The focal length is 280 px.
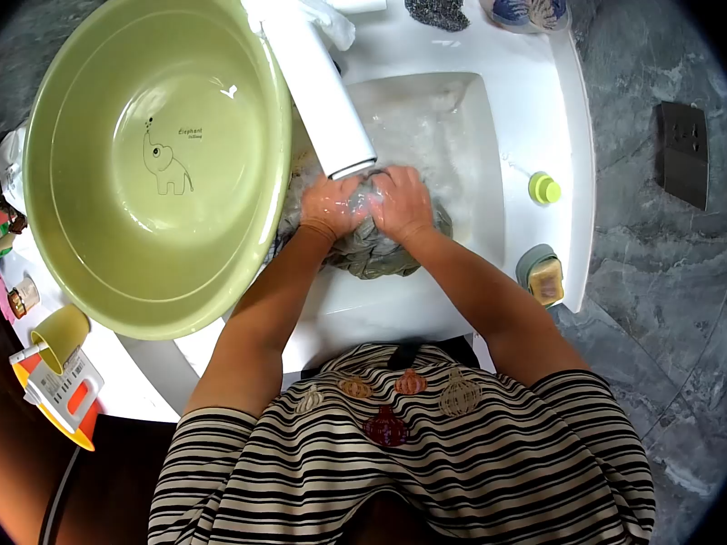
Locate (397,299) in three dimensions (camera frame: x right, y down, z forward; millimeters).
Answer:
(59, 46, 478)

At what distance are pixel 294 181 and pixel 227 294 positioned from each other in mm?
246

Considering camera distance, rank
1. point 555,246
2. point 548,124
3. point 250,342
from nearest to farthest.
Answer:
point 250,342
point 548,124
point 555,246

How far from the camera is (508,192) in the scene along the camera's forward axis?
1.264ft

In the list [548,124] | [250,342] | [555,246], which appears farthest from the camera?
[555,246]

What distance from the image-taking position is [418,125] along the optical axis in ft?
1.351

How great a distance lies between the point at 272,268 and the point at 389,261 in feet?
0.659

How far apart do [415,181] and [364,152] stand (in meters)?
0.322

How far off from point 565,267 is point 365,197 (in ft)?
1.430

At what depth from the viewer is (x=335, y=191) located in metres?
0.422

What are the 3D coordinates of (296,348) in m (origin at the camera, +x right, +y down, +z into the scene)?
(-0.121, 0.137, 0.483)

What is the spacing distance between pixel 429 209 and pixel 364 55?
0.265 meters

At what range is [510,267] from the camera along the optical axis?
17.42 inches

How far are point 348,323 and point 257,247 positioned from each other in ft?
0.876

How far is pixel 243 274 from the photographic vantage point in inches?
9.27

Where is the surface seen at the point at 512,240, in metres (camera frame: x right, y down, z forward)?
(0.250, -0.055, 0.422)

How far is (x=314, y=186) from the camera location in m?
0.426

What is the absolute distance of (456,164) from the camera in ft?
1.434

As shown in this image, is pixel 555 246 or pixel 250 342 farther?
pixel 555 246

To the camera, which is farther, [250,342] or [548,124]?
[548,124]

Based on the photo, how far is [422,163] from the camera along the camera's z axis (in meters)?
0.446

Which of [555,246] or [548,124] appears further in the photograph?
[555,246]

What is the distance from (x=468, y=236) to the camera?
0.525 metres
